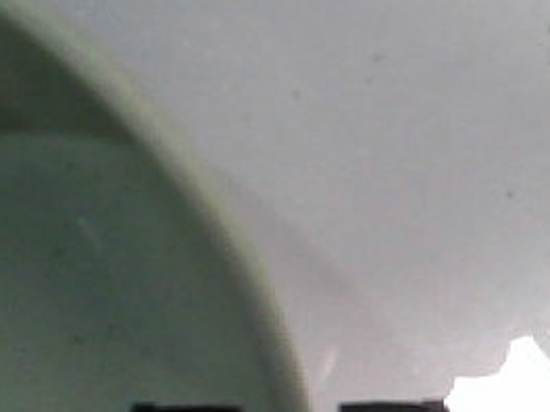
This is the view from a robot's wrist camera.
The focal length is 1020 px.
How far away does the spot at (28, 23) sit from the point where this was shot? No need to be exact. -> Approximately 151 mm.
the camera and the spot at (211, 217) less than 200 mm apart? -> Yes.
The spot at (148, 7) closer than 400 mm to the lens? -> Yes.
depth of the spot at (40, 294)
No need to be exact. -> Approximately 155 mm.
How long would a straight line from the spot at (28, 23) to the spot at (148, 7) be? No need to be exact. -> Approximately 18 mm.
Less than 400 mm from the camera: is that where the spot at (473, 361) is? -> Yes.
